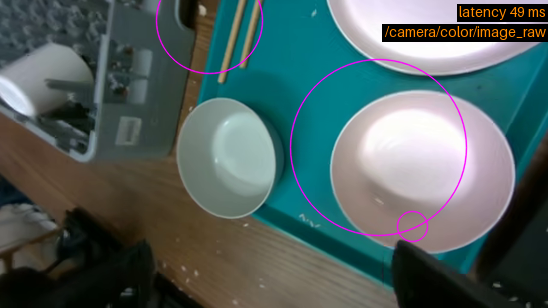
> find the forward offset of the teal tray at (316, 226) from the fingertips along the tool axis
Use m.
0.160 metres.
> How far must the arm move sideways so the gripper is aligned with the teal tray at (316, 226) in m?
0.046 metres right.
